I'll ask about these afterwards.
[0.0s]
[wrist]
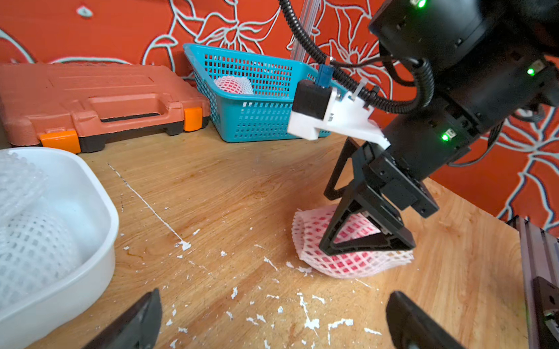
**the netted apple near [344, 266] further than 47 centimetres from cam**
Nope

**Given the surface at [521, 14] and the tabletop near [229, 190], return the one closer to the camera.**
The surface at [521, 14] is closest.

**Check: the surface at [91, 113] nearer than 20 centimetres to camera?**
Nope

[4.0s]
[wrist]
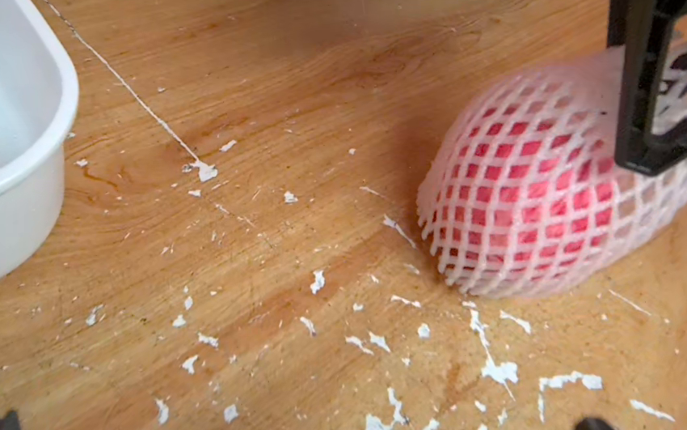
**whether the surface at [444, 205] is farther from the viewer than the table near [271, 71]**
Nope

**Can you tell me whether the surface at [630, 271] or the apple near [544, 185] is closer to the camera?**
Should be the apple near [544, 185].

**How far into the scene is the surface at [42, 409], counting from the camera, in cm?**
Maybe 18.7 centimetres.

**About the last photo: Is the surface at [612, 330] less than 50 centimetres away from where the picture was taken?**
Yep

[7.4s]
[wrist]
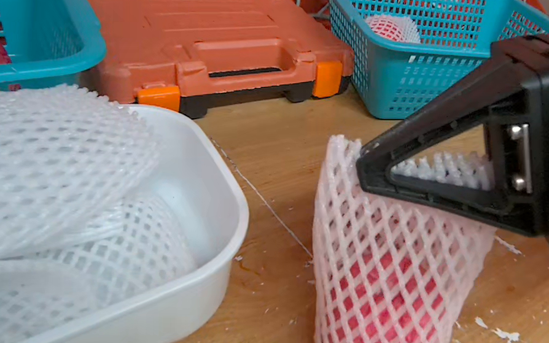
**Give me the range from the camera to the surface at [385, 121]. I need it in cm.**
47.2 centimetres from the camera.

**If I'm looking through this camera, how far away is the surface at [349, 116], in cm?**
Approximately 47.1 centimetres.

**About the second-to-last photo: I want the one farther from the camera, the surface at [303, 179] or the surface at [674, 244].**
The surface at [674, 244].

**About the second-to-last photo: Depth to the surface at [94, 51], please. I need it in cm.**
Around 29.1 centimetres.

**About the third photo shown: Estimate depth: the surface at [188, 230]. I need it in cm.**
Somewhere near 32.1 centimetres.

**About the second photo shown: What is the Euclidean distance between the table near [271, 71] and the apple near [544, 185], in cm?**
That's roughly 17.5 centimetres.

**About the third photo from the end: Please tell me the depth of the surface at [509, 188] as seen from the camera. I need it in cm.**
The surface at [509, 188] sits about 53.4 centimetres away.

